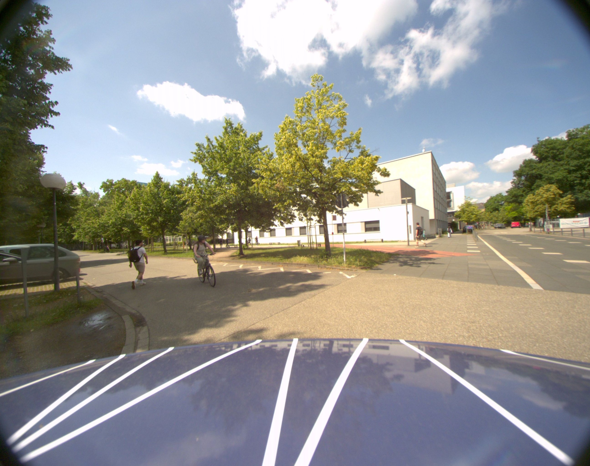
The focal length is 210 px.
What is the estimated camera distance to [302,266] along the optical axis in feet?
30.4

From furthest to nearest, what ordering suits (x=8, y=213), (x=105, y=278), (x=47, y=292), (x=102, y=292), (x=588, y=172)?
(x=588, y=172) → (x=8, y=213) → (x=105, y=278) → (x=47, y=292) → (x=102, y=292)

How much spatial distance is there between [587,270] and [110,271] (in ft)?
74.0

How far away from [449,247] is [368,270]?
11.4 m

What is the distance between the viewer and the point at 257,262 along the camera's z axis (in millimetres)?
11585

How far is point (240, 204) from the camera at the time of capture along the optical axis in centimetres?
1320

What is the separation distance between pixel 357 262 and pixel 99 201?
54792 millimetres

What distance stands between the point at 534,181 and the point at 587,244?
169 ft

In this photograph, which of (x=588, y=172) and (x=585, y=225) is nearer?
(x=585, y=225)

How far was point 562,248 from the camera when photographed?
1262 cm

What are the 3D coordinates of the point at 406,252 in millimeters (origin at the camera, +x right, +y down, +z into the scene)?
(7119, 1087, 13362)

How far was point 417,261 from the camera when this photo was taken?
9555 millimetres

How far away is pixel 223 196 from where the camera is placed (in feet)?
43.9

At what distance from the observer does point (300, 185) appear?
9237 millimetres

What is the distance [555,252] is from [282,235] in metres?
31.8

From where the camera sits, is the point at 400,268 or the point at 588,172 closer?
the point at 400,268

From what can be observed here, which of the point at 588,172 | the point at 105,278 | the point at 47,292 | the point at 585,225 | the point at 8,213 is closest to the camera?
the point at 47,292

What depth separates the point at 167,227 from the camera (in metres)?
22.7

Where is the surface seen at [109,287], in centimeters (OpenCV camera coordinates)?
(-762, 212, 846)

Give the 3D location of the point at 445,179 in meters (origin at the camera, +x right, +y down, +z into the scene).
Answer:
(44.40, -16.51, 61.69)

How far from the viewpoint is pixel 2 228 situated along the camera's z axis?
15.2m

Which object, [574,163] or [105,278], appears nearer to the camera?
[105,278]

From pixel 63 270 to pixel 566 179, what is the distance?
229ft
